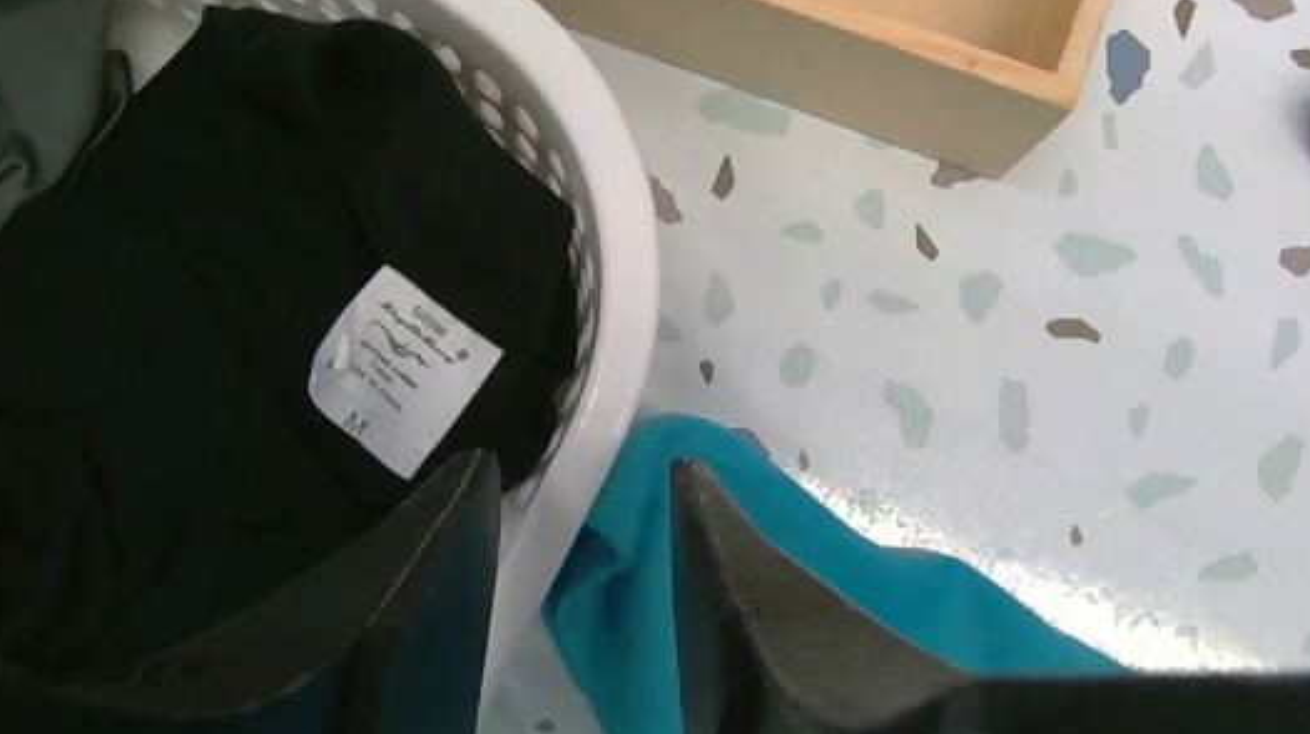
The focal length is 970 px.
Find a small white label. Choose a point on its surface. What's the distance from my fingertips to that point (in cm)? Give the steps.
Where the fingertips would meet: at (582, 477), depth ≈ 14.8 cm
Small white label: at (397, 371), depth ≈ 18.7 cm
Ahead = object depth − fingertip depth = 18.7 − 14.8 = 3.9 cm
Right of the fingertips ≈ -3.8 cm
Down from the fingertips ≈ -1.4 cm
Total distance = √(ahead² + right² + down²) = √(3.9² + (-3.8)² + (-1.4)²) = 5.6 cm
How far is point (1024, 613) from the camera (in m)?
0.244
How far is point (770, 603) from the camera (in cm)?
8.9
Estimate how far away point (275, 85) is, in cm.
21.3
